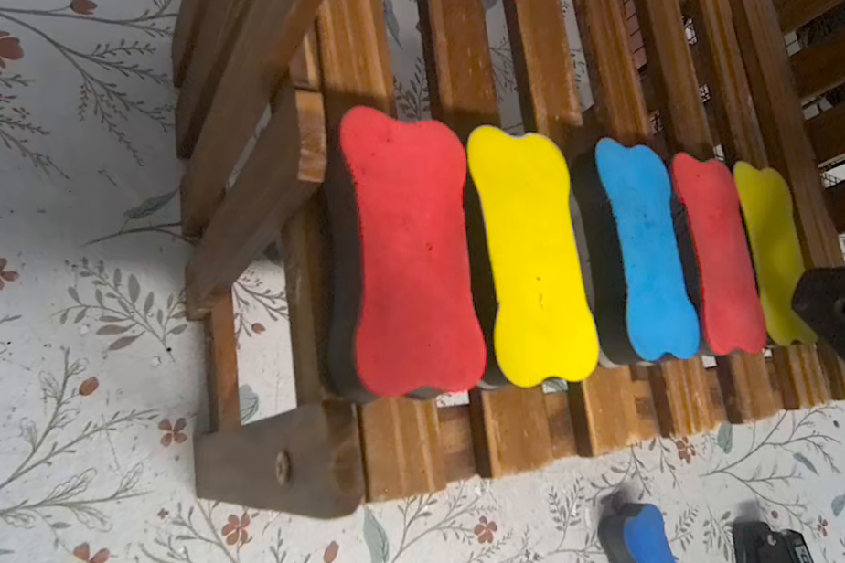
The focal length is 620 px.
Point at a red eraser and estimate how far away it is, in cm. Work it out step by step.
Pixel: (732, 316)
Endpoints: (699, 161), (738, 349)
Size in the image = √((738 − 699)² + (349 − 161)²) = 192 px
Real size ≈ 6.4 cm
Distance from the camera = focal length × real size ÷ size in the image = 620 × 6.4 ÷ 192 = 20.7 cm
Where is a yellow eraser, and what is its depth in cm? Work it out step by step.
Pixel: (542, 334)
Endpoints: (517, 136), (550, 378)
Size in the image = √((550 − 517)² + (378 − 136)²) = 244 px
Real size ≈ 6.7 cm
Distance from the camera = focal length × real size ÷ size in the image = 620 × 6.7 ÷ 244 = 17.0 cm
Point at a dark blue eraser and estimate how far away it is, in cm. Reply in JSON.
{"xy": [634, 529], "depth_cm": 35.5}
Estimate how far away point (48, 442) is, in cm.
24.4
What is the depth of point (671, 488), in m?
0.413
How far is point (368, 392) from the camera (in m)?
0.142
